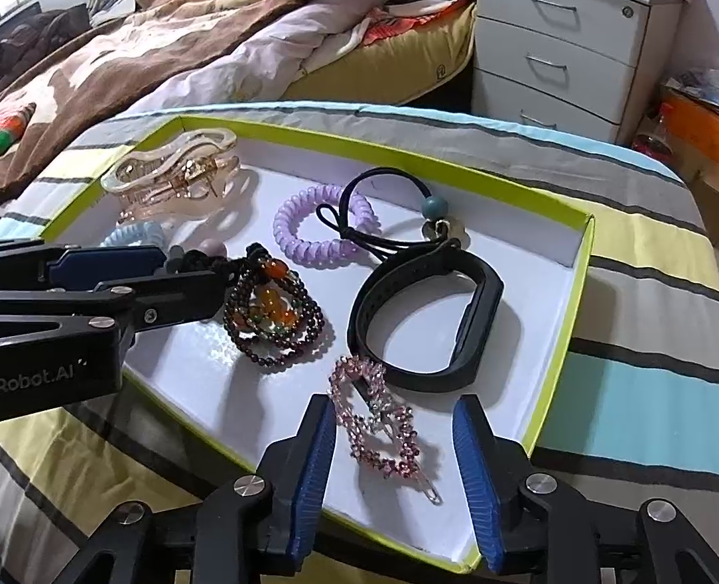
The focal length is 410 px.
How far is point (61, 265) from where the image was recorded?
0.138m

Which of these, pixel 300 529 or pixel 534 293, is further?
pixel 534 293

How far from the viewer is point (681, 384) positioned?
0.434 ft

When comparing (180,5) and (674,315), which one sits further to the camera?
(180,5)

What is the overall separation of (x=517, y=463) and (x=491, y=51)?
96.3 centimetres

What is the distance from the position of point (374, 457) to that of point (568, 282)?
117mm

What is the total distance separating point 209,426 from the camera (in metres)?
0.147

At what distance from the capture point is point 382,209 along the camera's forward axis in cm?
21.2

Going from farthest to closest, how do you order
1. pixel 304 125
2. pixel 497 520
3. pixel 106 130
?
pixel 106 130 → pixel 304 125 → pixel 497 520

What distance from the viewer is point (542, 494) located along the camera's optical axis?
6.9 centimetres

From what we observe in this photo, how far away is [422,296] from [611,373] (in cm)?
8.8

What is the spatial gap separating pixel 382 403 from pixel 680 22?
122.7cm

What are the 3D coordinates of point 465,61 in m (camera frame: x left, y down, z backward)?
(-0.243, -0.553, -0.841)

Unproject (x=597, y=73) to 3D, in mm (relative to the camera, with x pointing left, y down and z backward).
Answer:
(-466, -449, -633)

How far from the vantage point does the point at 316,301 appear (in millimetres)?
178

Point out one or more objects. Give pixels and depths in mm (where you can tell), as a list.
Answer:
- black wristband (426,318): 167 mm
- pink rhinestone clip (381,431): 136 mm
- dark bead bracelet (274,318)

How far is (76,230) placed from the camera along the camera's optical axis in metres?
0.218

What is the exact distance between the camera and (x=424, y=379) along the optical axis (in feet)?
0.452
